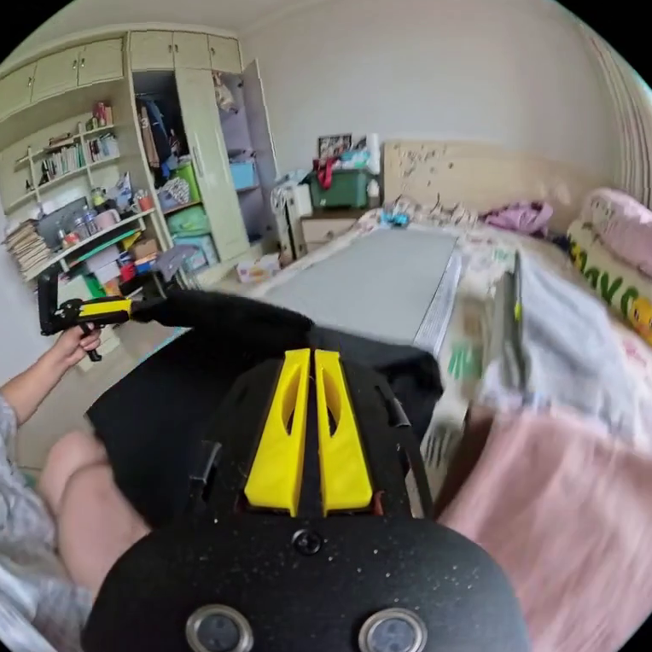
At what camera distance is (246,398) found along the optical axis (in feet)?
0.28

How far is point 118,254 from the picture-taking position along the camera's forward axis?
1.56 metres

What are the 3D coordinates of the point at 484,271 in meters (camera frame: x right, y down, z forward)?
(0.530, -0.195, 0.708)

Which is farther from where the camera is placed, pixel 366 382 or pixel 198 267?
pixel 198 267

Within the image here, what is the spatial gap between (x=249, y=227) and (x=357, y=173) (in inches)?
59.93

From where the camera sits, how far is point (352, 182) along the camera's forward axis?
5.538ft

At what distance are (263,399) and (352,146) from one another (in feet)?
7.67

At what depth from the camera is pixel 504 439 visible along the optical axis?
0.523 feet

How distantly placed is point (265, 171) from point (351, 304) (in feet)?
8.14

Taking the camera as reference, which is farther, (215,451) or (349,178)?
(349,178)

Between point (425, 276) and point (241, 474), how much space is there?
2.360 feet

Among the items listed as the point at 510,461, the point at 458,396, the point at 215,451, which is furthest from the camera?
the point at 458,396

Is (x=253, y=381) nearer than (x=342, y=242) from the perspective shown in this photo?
Yes

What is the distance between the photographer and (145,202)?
1.45 meters

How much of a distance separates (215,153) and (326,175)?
3.676 ft

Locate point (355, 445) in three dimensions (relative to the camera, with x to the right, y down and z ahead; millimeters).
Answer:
(10, 37, 69)

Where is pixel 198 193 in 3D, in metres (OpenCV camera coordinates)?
(-1.118, -1.235, 1.831)

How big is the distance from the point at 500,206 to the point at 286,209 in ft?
5.46

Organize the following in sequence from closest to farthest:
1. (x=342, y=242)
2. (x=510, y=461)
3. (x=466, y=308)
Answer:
(x=510, y=461) < (x=466, y=308) < (x=342, y=242)

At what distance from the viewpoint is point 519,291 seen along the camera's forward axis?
1.220ft

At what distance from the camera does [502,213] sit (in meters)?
1.29

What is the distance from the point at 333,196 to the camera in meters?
1.83

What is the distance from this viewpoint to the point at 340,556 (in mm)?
35
